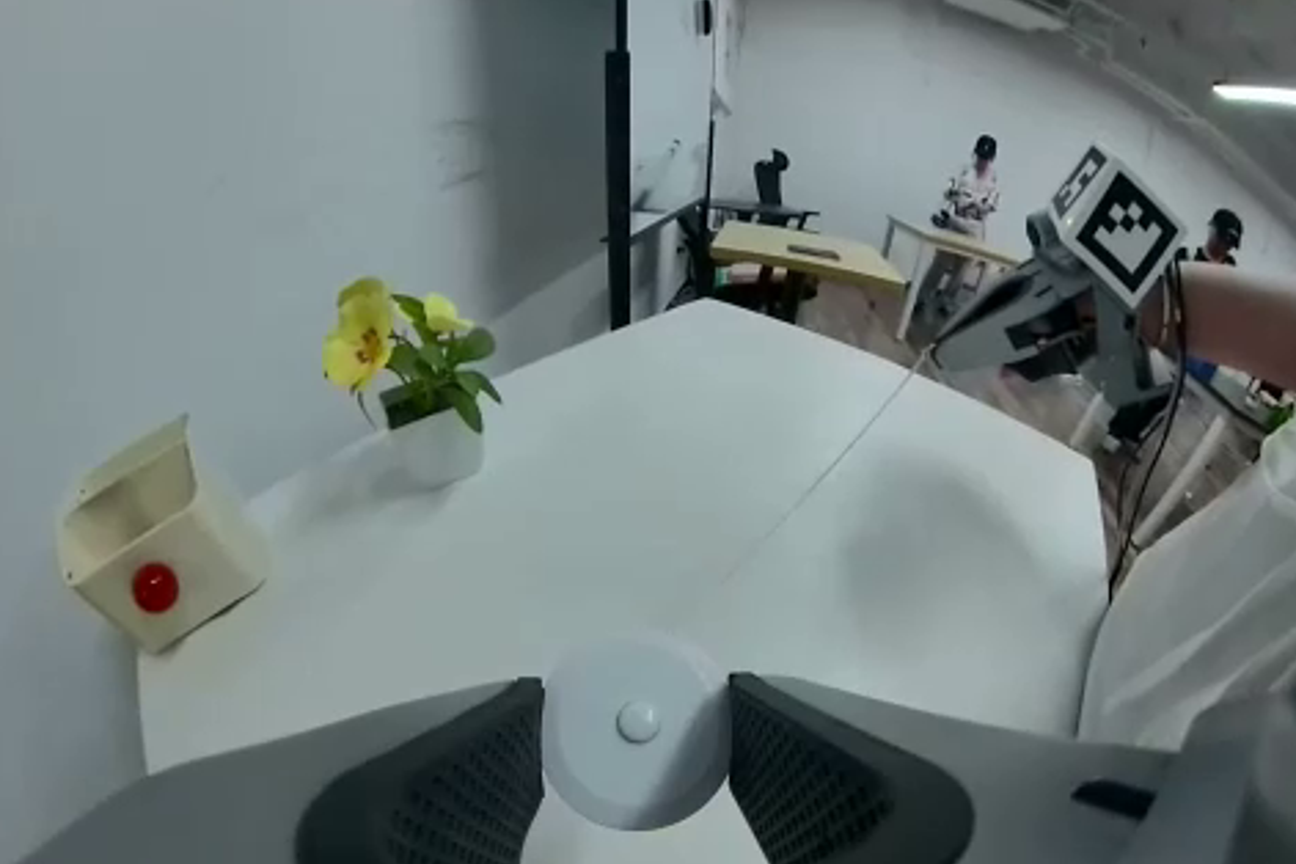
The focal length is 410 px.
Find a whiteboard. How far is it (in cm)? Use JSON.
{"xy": [664, 177], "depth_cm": 66.6}
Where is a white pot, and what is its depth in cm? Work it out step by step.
Position in the image: (438, 449)
Edge pixels: (402, 463), (479, 434)
Size in pixels = sqrt((479 - 402)^2 + (463 - 434)^2) = 82 px
True size: about 6.2 cm
Distance = focal length * true size / size in pixels = 410 * 6.2 / 82 = 31.0 cm
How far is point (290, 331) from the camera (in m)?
0.429
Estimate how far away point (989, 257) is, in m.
2.025
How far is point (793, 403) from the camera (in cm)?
41.3
